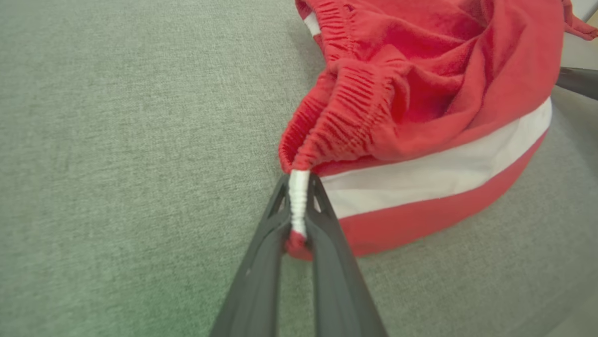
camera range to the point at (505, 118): 13 cm
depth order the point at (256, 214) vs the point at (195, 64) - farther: The point at (195, 64)
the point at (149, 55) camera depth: 15 cm
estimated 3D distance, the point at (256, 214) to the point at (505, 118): 15 cm
